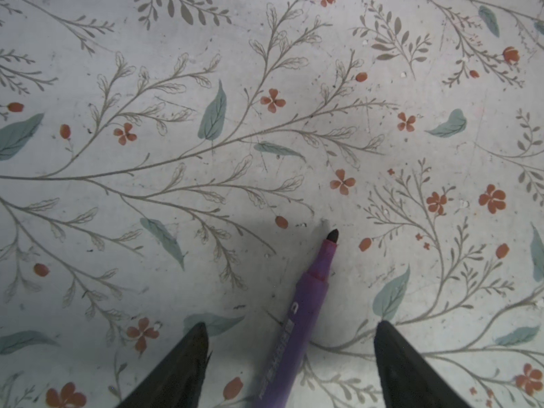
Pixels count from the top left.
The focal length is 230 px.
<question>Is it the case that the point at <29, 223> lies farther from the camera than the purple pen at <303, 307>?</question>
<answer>Yes.</answer>
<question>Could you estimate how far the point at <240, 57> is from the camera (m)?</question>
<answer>0.144 m.</answer>
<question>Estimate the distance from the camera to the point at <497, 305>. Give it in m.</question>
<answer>0.121 m.</answer>
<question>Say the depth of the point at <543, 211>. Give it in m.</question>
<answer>0.126 m.</answer>
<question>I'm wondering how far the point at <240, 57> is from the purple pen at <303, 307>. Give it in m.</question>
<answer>0.141 m.</answer>
